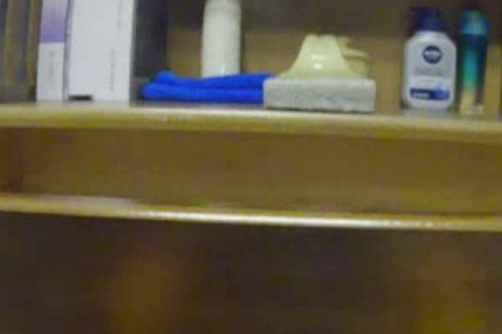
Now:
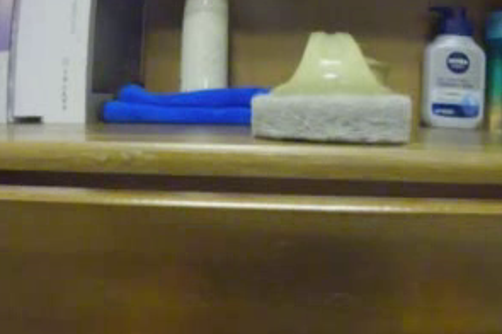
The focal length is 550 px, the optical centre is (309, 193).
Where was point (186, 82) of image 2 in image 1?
[206, 69]
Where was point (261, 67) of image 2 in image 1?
[268, 57]
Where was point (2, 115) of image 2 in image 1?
[58, 94]
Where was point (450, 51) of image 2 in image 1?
[425, 45]
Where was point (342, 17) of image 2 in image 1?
[336, 16]
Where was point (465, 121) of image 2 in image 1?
[438, 103]
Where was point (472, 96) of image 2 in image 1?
[444, 82]
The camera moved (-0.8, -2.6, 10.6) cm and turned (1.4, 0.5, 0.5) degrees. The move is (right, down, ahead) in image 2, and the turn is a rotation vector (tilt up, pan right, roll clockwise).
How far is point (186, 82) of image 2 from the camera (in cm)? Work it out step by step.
Match in image 1: (206, 69)
Lens distortion: too large to triangulate
Depth ≈ 47.4 cm
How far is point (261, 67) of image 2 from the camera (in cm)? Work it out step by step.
Match in image 1: (268, 57)
Lens distortion: too large to triangulate
Depth ≈ 52.4 cm
